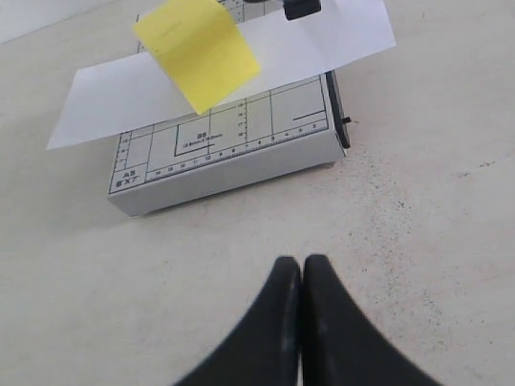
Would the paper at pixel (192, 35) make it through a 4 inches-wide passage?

Yep.

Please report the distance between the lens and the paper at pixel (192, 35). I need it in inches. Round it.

13

